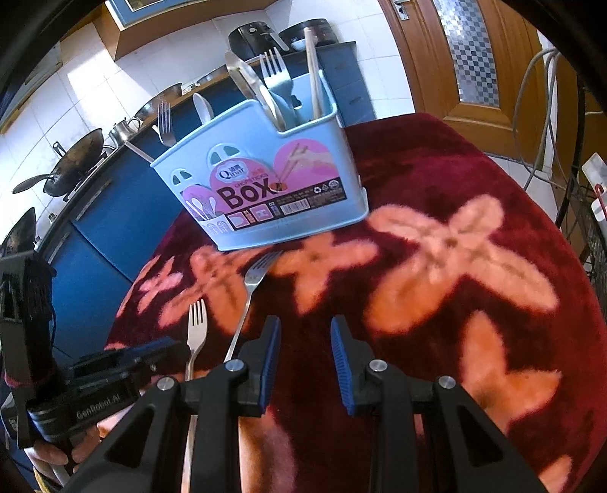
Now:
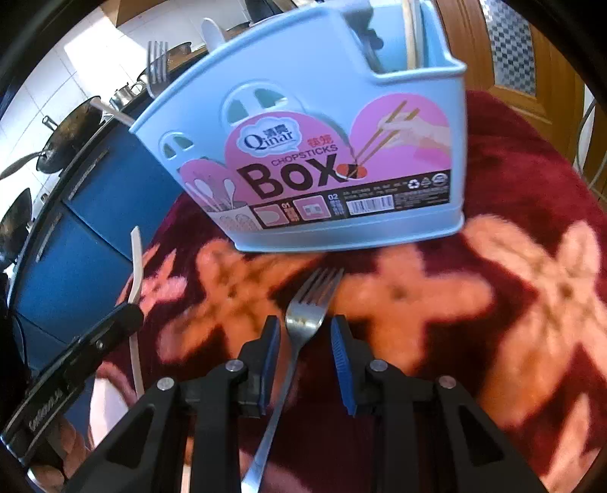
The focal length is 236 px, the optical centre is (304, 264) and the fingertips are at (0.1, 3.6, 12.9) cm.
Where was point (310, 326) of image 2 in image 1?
[257, 280]
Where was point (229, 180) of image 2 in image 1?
[212, 197]
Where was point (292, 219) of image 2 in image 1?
[251, 221]
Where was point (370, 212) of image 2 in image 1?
[295, 211]
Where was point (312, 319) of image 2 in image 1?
[259, 276]
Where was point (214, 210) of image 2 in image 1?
[203, 219]
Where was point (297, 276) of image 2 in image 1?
[255, 258]
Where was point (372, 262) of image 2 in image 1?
[301, 244]
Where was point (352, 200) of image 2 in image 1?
[283, 205]
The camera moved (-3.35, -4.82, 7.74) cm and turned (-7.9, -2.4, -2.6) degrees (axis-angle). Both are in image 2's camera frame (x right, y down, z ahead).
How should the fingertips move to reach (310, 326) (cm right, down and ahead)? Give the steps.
Same point in image 1: (257, 280)
Lens distortion: small
Without the rotation = (257, 280) rotated by (7.9, 2.4, 2.6) degrees = (267, 246)
Disparity in y = 246 - 326 = -80 px
Pixels from centre = 246 - 264 = -18 px
Depth = (focal length * move down - pixels from centre * move ahead) / disparity = (236 * (-4.82) - (-18) * 7.74) / (-80) = (-1137.52 - (-139.32)) / (-80) = -998.2 / (-80) = 12.5 cm
Right of the camera = (x - centre x) * depth / focal length = (310 - 304) * 12.5 / 236 = 0.3 cm
Down from the camera = (y - centre y) * depth / focal length = (326 - 264) * 12.5 / 236 = 3.3 cm
From the fingertips = (right, down, depth) - fingertips = (0.3, 3.3, 12.5) - (0.1, 3.6, 12.9) = (0.2, -0.3, -0.4) cm
Between the fingers? yes
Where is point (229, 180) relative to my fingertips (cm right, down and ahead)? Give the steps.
Same point in image 1: (212, 197)
Lens distortion: too large to triangulate
Depth: about 12.2 cm
Right of the camera: about -4.2 cm
Down from the camera: about -4.8 cm
From the fingertips = (right, down, depth) - fingertips = (-4.2, -4.8, 12.2) - (0.1, 3.6, 12.9) = (-4.3, -8.4, -0.7) cm
Between the fingers? no
